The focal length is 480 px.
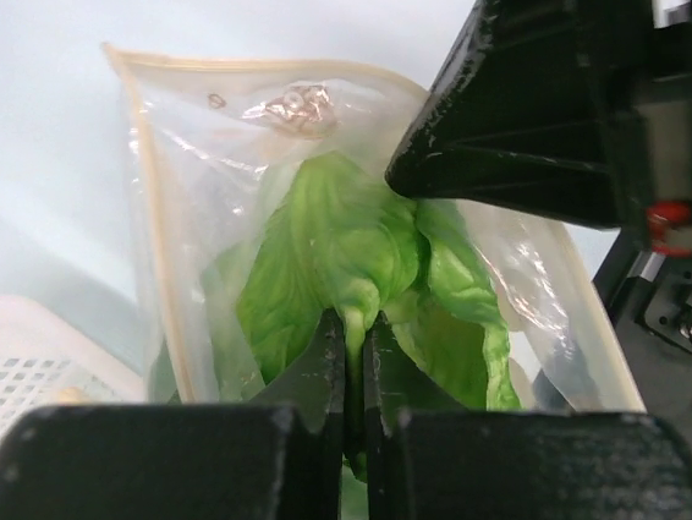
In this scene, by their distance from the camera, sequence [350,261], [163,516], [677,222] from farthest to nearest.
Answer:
[350,261] > [677,222] > [163,516]

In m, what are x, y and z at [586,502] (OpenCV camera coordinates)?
(0.016, 0.016, 0.030)

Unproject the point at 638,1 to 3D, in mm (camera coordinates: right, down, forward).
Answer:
(43, -38, 69)

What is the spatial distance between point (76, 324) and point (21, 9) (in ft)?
0.864

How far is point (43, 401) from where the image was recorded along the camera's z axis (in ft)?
1.086

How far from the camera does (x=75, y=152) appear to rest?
1.254ft

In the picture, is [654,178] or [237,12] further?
[237,12]

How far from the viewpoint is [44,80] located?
1.280ft

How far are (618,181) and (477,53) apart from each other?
39 millimetres

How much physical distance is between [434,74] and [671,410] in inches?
12.33

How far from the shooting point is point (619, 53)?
7.5 centimetres

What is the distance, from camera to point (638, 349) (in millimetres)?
350

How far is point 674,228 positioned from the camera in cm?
9.7

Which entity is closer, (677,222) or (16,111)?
(677,222)

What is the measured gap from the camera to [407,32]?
0.384 metres

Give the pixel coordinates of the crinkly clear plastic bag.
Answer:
(176, 163)

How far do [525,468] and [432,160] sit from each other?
11.8 centimetres

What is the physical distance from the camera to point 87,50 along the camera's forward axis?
1.285ft
